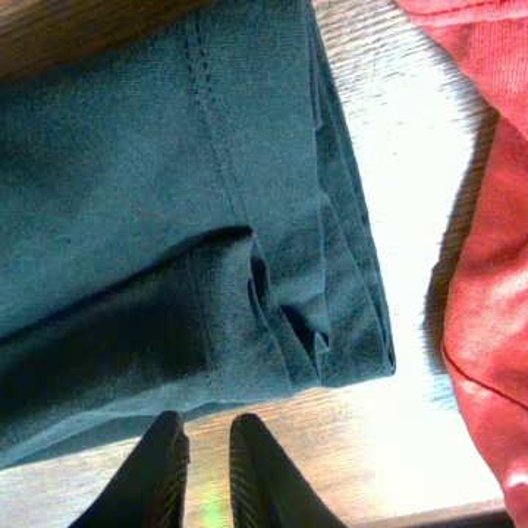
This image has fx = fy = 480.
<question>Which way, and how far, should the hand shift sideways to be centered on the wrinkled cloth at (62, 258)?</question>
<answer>left 0.045 m</answer>
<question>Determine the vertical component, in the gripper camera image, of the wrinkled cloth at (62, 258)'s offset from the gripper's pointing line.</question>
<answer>up 0.011 m</answer>
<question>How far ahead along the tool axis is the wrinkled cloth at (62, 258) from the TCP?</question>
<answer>~0.062 m</answer>
